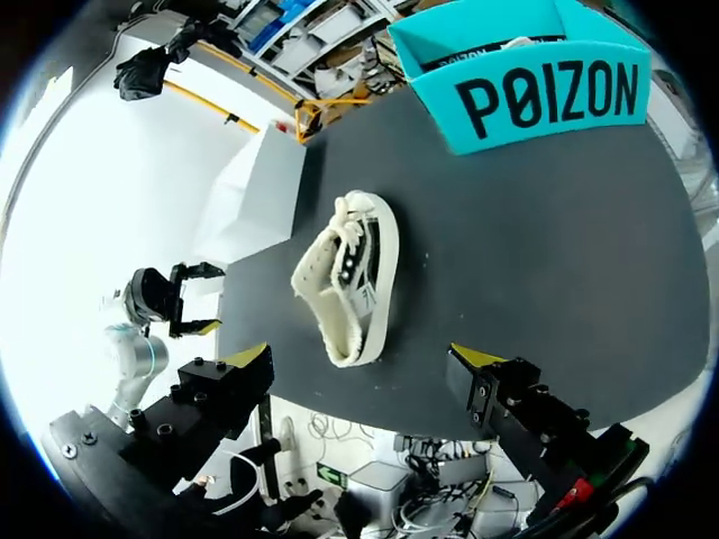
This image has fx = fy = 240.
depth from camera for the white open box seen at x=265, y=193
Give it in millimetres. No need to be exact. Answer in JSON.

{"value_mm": 485}

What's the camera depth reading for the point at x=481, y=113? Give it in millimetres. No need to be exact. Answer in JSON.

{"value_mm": 228}

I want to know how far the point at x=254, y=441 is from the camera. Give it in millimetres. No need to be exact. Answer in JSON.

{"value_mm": 1400}

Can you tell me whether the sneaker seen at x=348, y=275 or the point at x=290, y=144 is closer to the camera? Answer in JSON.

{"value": "sneaker seen at x=348, y=275"}

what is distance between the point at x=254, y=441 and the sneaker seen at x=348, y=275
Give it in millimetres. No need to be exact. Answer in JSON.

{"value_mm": 1997}

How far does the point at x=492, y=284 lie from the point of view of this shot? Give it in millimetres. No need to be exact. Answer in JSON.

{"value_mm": 252}

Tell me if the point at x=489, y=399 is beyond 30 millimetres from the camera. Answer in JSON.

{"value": true}

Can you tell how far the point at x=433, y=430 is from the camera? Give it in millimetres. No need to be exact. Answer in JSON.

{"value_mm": 242}

